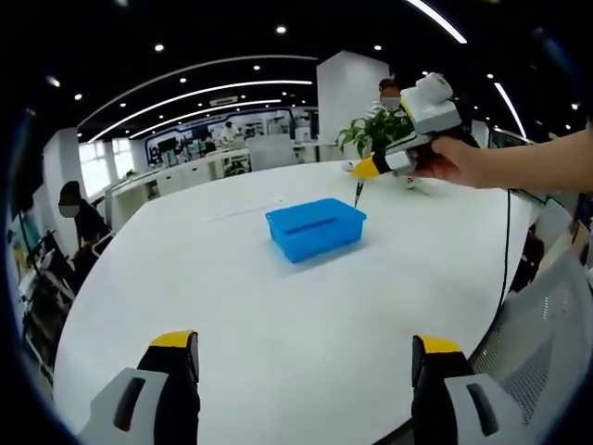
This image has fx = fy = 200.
What distance is the point at (462, 184) from the camera at, in centimetres? Round it. Tell me briefly.
That's 20 centimeters.

What distance is the point at (232, 298) from the camera at, in centimetres? Round it. Tell me briefly.
That's 27 centimeters.

What distance is the point at (248, 287) from the camera at, in centimetres? Round it. Tell me briefly.
That's 29 centimeters.

